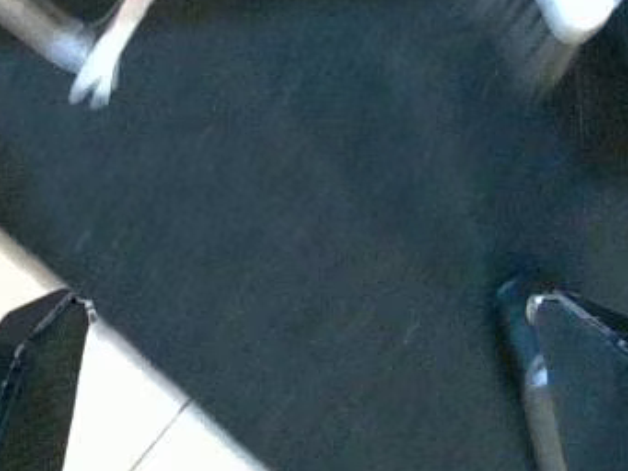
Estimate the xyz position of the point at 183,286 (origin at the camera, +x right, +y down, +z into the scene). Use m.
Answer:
(-0.129, 0.049, 0.725)

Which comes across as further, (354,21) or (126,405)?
(126,405)

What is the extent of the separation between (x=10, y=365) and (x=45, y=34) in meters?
0.684

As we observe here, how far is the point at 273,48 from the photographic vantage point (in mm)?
653

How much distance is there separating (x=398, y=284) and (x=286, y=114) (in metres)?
0.188

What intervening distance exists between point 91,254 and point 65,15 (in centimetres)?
23.7

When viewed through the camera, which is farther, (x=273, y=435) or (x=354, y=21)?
(x=273, y=435)

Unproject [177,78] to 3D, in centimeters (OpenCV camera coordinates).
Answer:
(-12.6, -14.7, 67.1)

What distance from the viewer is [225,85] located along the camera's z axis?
2.182 feet

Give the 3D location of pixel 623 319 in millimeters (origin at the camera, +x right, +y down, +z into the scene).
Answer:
(41, 11, 99)

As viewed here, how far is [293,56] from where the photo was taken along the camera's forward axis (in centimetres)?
65.1

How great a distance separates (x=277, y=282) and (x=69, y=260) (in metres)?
0.221

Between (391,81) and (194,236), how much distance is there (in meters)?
0.230

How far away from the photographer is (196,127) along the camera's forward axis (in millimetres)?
676

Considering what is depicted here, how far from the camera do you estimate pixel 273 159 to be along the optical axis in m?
0.676

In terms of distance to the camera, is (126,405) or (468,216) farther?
(126,405)

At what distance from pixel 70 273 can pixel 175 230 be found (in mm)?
133

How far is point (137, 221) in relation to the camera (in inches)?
27.50

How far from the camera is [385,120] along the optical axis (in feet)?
2.161

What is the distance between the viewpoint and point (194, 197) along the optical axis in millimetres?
688

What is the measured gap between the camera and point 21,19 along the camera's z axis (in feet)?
2.273
